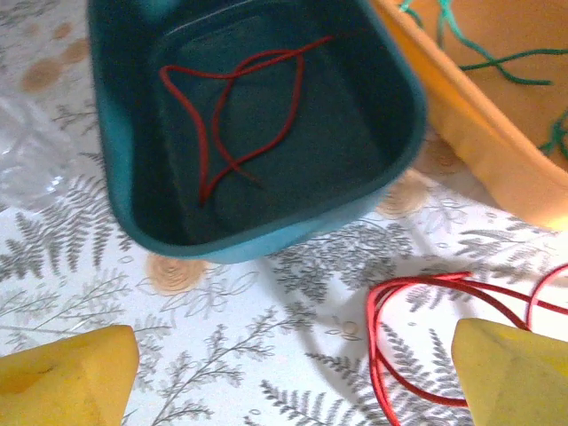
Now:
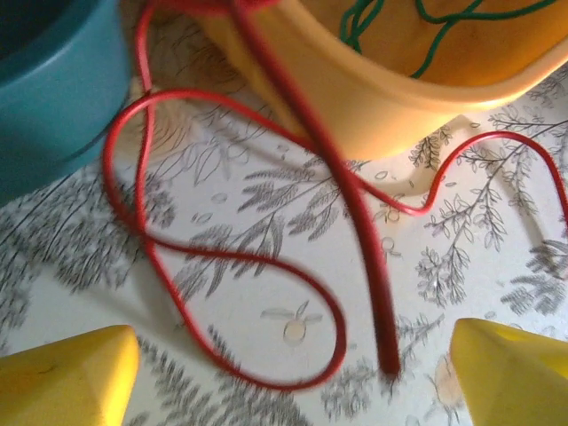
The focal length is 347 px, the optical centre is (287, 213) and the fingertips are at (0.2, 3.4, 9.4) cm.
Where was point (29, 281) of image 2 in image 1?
[327, 279]
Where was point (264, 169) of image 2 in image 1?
[476, 229]
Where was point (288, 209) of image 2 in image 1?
[492, 259]
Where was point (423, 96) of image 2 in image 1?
out of view
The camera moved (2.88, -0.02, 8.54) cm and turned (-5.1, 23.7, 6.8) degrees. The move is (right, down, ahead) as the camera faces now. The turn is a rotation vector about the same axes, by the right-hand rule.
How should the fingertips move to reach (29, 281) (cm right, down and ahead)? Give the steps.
Same point in image 1: (327, 279)
Lens distortion: small
With the camera's turn undone = (327, 279) rotated by (5.1, -23.7, -6.8) degrees = (187, 252)
Disparity in x = 187 - 29 = 158 px
Pixels from centre = 187 - 287 = -100 px
Depth = (focal length · move right - pixels from centre · move ahead) / disparity = (347 · 2.88 - (-100) · 8.54) / 158 = (999.36 - (-854)) / 158 = 1853.36 / 158 = 11.7 cm
Right of the camera = (x - centre x) · depth / focal length = (29 - 287) · 11.7 / 347 = -8.7 cm
Down from the camera = (y - centre y) · depth / focal length = (281 - 213) · 11.7 / 347 = 2.3 cm
From the fingertips = (right, down, depth) - fingertips = (-8.7, 2.3, 11.7) - (0.2, 3.4, 9.4) = (-8.9, -1.1, 2.3) cm
Would closing now pinch that exact spot? no
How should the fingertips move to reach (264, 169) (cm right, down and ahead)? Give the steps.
Same point in image 1: (476, 229)
Lens distortion: small
With the camera's turn undone = (476, 229) rotated by (5.1, -23.7, -6.8) degrees = (316, 186)
Disparity in x = 316 - 264 = 52 px
Pixels from centre = 316 - 287 = 29 px
Depth = (focal length · move right - pixels from centre · move ahead) / disparity = (347 · 2.88 - 29 · 8.54) / 52 = (999.36 - 247.66) / 52 = 751.7 / 52 = 14.5 cm
Right of the camera = (x - centre x) · depth / focal length = (264 - 287) · 14.5 / 347 = -1.0 cm
Down from the camera = (y - centre y) · depth / focal length = (169 - 213) · 14.5 / 347 = -1.8 cm
From the fingertips = (right, down, depth) - fingertips = (-1.0, -1.8, 14.5) - (0.2, 3.4, 9.4) = (-1.2, -5.2, 5.1) cm
Would closing now pinch that exact spot? no
